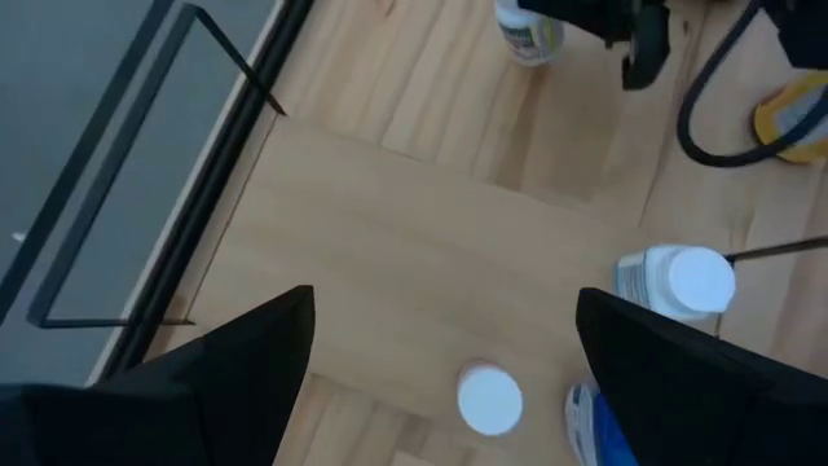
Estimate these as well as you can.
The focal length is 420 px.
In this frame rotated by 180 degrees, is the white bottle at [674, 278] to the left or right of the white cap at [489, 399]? left
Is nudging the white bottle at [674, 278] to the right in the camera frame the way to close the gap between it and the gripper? no
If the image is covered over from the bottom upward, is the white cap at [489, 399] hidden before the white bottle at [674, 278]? yes
